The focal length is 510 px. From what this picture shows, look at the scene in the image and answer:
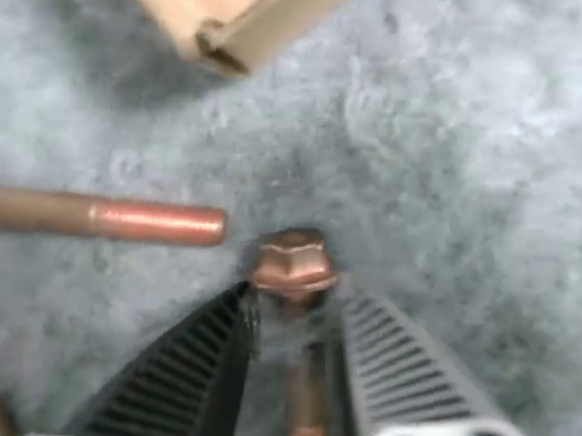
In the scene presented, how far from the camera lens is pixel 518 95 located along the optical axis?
107mm

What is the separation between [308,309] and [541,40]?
0.241 ft

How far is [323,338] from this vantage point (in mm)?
111

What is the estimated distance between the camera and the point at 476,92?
108 mm

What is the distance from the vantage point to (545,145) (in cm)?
10.9

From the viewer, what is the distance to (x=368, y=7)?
0.352 feet

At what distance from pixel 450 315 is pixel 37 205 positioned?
0.096m

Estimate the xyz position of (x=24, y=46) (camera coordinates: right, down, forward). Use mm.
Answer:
(-60, -39, 116)

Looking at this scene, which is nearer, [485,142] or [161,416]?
[161,416]

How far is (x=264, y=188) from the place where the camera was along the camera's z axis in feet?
0.382

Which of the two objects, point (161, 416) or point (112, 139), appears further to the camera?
point (112, 139)

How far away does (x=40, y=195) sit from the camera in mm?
115

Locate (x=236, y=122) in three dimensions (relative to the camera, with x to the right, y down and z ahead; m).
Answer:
(-0.012, -0.021, 0.114)

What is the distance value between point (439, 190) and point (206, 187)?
2.07 inches

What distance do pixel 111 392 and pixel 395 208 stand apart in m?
0.068

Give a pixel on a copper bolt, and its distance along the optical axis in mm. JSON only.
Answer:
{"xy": [291, 264], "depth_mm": 107}

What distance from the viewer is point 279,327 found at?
0.112m

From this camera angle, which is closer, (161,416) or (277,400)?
(161,416)
